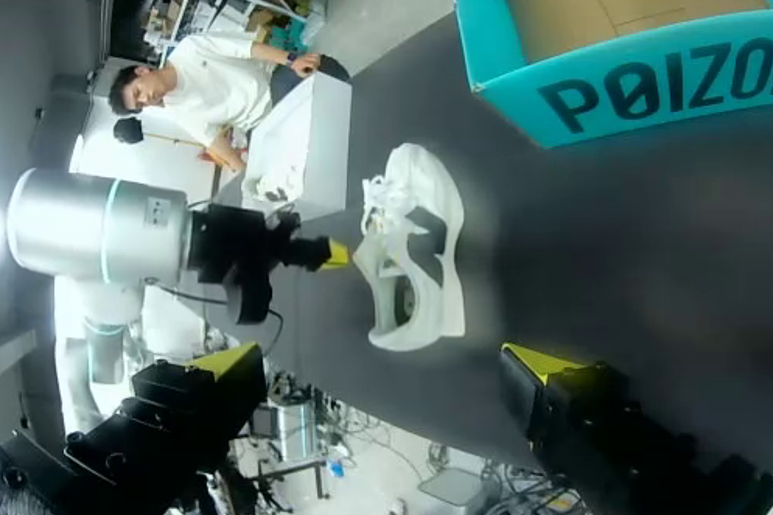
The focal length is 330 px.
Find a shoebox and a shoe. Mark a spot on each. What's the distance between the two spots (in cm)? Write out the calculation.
Shoebox: at (314, 122), depth ≈ 60.5 cm
Shoe: at (412, 212), depth ≈ 41.6 cm
Difference in the image plane ≈ 25.4 cm
Depth difference = 60.5 − 41.6 = 18.9 cm
Total distance = √(difference in the image plane² + depth difference²) = √(25.4² + 18.9²) = 31.7 cm
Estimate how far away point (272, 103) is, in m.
1.409
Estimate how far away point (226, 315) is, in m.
1.253
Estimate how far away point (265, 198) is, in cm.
79.0
